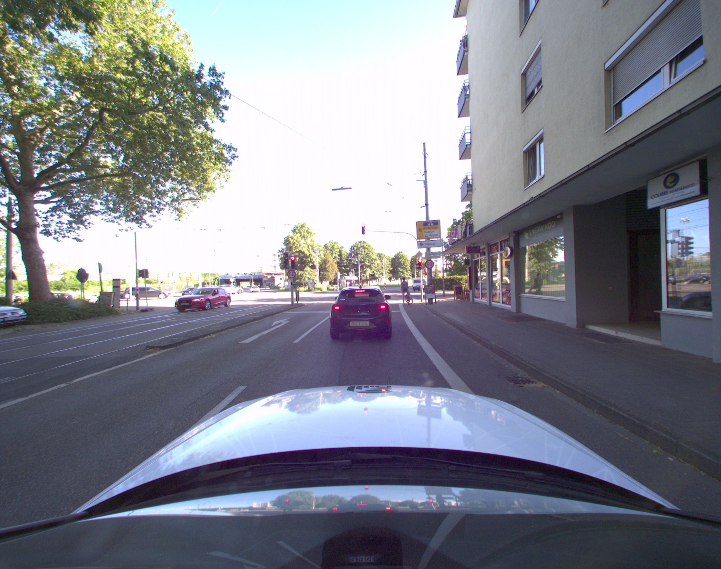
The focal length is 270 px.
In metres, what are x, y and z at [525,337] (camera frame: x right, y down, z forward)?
(3.75, 1.27, 6.35)

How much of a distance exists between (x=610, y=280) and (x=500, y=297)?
5.50m

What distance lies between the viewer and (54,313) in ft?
43.4

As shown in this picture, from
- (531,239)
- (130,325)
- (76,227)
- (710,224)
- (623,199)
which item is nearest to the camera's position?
(710,224)

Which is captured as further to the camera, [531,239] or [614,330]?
[531,239]

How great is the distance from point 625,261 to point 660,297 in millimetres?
2428

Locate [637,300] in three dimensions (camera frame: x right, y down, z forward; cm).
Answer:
(718, 46, 712)

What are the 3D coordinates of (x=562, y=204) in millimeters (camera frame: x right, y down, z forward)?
(5030, -1987, 6899)

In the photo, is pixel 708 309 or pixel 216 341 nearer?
pixel 708 309

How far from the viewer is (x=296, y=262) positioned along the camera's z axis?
60.2 meters

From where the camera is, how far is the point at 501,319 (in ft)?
29.3

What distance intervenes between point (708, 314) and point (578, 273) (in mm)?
3103

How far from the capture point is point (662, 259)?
4937mm

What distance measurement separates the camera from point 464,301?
17.0 meters

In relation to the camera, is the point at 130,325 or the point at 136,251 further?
the point at 136,251

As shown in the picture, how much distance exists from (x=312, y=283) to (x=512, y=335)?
171ft

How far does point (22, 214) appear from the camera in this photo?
47.0ft

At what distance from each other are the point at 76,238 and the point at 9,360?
17.4 meters

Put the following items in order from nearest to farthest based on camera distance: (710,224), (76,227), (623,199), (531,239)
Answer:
(710,224), (623,199), (531,239), (76,227)

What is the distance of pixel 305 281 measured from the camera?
197 ft

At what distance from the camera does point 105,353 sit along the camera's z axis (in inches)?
242

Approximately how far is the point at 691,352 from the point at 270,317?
12.5 metres

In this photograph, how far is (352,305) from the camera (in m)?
7.13
